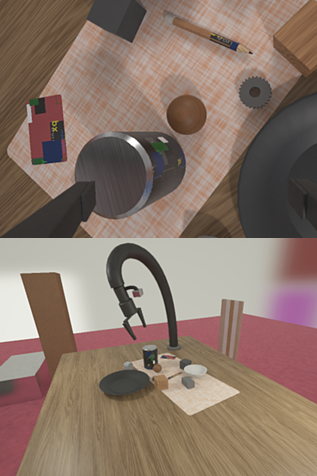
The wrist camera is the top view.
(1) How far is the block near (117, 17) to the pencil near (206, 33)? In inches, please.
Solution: ~3.8in.
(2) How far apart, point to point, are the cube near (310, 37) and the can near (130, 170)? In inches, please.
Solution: ~7.7in.
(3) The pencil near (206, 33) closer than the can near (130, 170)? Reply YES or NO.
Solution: NO.
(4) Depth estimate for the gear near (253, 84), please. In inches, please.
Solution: ~13.2in.
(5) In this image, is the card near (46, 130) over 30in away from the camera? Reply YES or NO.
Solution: NO.
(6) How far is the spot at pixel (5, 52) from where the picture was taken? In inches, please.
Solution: ~18.3in.
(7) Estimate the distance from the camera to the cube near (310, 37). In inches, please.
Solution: ~11.4in.
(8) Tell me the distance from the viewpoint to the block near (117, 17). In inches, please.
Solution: ~14.2in.
